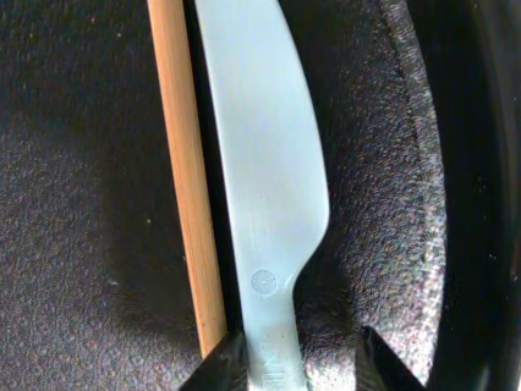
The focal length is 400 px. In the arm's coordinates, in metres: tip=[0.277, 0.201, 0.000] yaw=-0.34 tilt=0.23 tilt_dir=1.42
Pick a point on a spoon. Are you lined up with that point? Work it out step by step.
Spoon: pixel (268, 182)
Going straight down, the gripper lands at: (299, 355)
Error right in the image ≈ -0.008 m
Error up in the image ≈ 0.043 m
Image right, in the arm's axes = (cos(yaw), sin(yaw)) = (cos(-0.34), sin(-0.34)) = (0.943, -0.333)
Image up, in the arm's axes = (-sin(yaw), cos(yaw)) = (0.333, 0.943)
Move = error right × image right + error up × image up = -0.008 × (0.943, -0.333) + 0.043 × (0.333, 0.943) = (0.007, 0.043) m
New position = tip + move = (0.277, 0.201) + (0.007, 0.043) = (0.284, 0.244) m
Length of the move = √(0.007² + 0.043²) = 0.044 m
Lined up (within 0.02 m)? 0.044 ≥ 0.02, so no
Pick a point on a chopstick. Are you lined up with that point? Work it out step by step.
Chopstick: pixel (184, 171)
Going straight down, the gripper lands at: (299, 355)
Error right in the image ≈ -0.027 m
Error up in the image ≈ 0.046 m
Image right, in the arm's axes = (cos(yaw), sin(yaw)) = (cos(-0.34), sin(-0.34)) = (0.943, -0.333)
Image up, in the arm's axes = (-sin(yaw), cos(yaw)) = (0.333, 0.943)
Move = error right × image right + error up × image up = -0.027 × (0.943, -0.333) + 0.046 × (0.333, 0.943) = (-0.010, 0.052) m
New position = tip + move = (0.277, 0.201) + (-0.010, 0.052) = (0.267, 0.253) m
Length of the move = √((-0.010)² + 0.052²) = 0.053 m
Lined up (within 0.02 m)? 0.053 ≥ 0.02, so no
